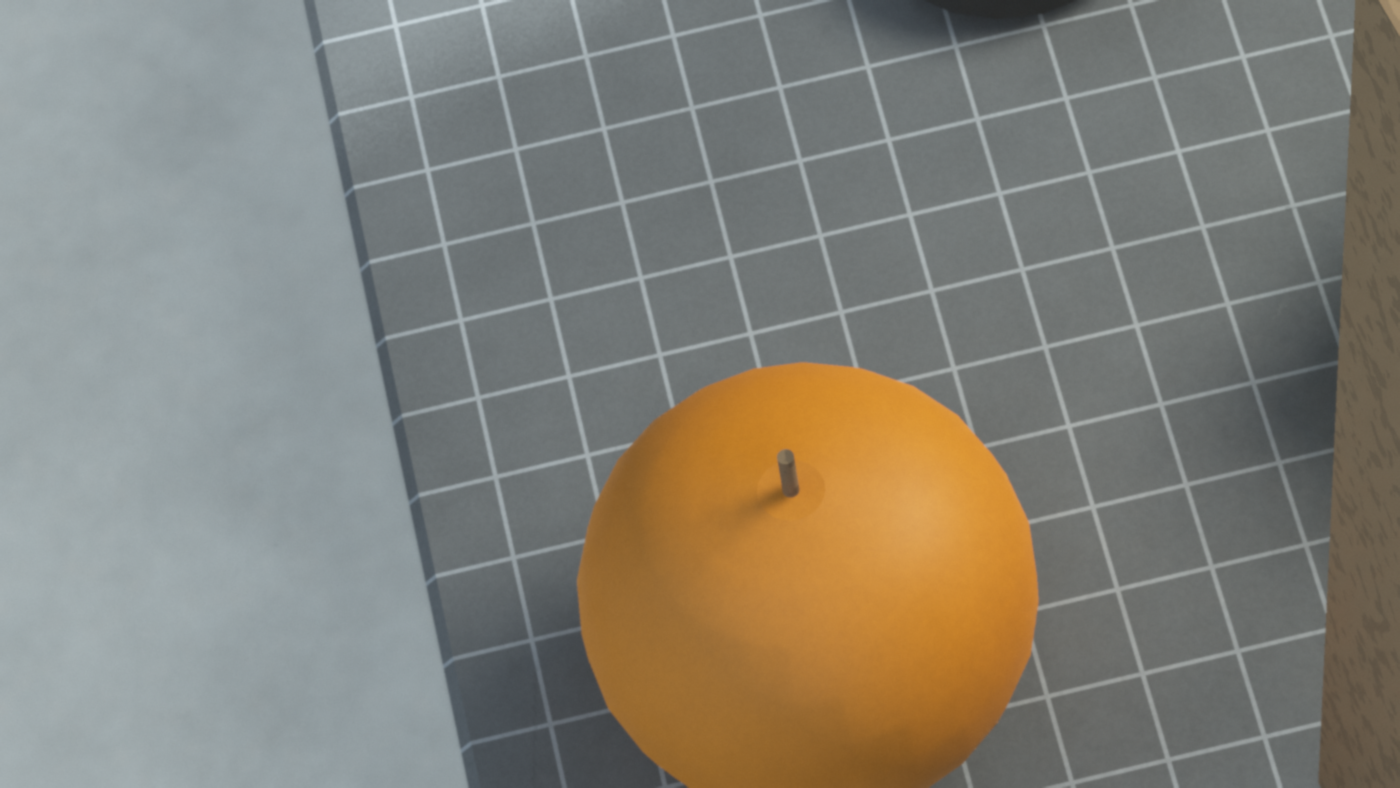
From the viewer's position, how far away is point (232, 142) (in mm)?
1708

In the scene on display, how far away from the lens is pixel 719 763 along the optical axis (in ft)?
2.24

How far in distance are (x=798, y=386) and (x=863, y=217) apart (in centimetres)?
9.0

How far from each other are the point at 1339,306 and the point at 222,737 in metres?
0.88

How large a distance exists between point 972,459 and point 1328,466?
0.08 m

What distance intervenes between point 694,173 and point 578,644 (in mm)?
90

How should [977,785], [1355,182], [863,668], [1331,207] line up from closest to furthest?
1. [1355,182]
2. [863,668]
3. [977,785]
4. [1331,207]

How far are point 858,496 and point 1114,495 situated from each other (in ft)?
0.27

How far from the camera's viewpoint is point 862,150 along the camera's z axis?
2.559ft

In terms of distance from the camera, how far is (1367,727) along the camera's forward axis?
664mm

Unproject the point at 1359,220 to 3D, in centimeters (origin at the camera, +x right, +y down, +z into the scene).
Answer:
(8.1, -2.1, 56.3)

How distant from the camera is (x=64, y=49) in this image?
173.7 centimetres

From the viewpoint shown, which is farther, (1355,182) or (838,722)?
(838,722)

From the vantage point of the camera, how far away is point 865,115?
784mm

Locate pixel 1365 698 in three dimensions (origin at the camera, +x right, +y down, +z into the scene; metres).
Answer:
(0.095, 0.044, 0.659)

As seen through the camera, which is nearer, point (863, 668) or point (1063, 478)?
point (863, 668)

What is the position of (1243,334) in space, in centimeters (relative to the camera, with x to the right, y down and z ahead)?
(8.9, -1.0, 75.5)

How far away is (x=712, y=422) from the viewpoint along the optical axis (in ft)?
2.25

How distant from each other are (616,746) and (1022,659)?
0.239 feet

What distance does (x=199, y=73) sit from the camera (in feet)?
5.66

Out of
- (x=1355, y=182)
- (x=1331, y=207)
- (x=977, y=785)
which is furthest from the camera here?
(x=1331, y=207)

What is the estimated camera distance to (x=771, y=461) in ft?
2.22
